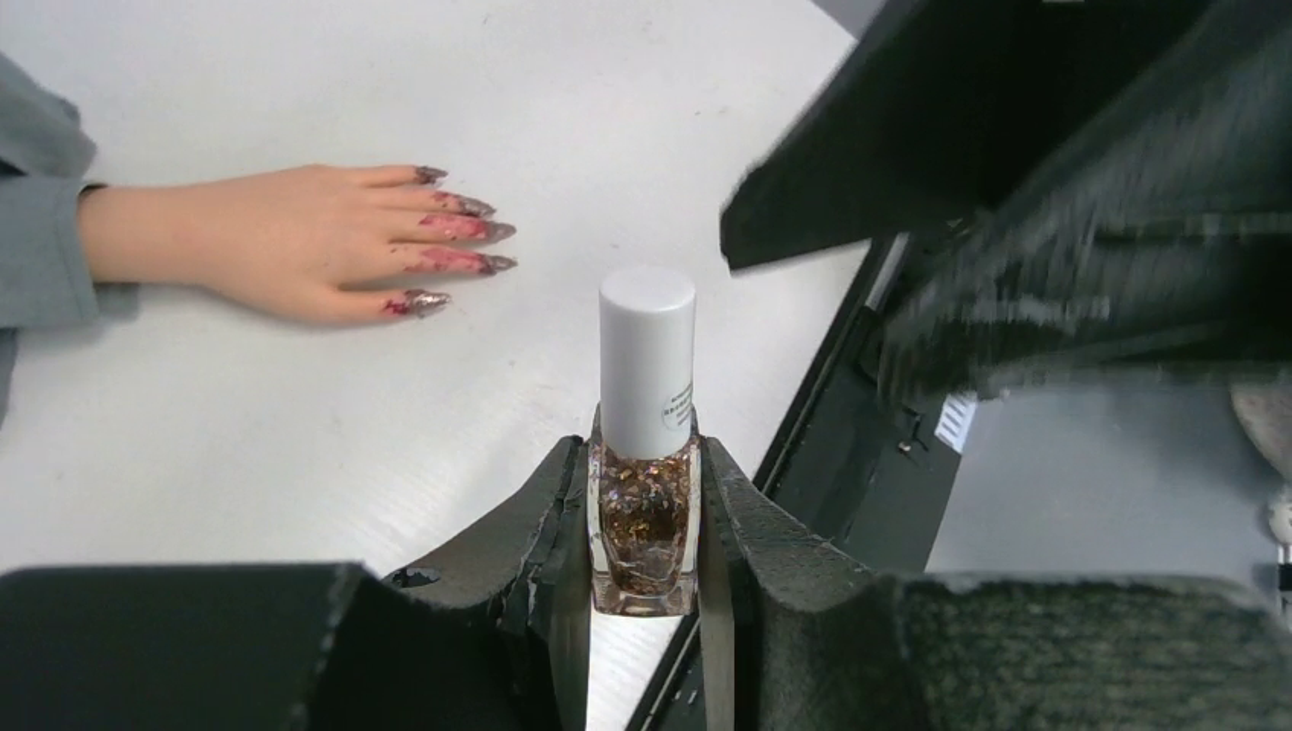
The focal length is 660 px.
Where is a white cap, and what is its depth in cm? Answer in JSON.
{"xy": [648, 293], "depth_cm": 10.4}
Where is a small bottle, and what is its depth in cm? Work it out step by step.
Location: (643, 448)
Edges: (590, 441), (698, 441)
Size in pixels = 698 − 590 = 108 px
True size ≈ 2.0 cm
Depth = focal length × true size / size in pixels = 660 × 2.0 / 108 = 12.2 cm
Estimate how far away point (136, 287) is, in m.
0.343
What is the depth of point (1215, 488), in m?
0.641
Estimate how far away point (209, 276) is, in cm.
32.8
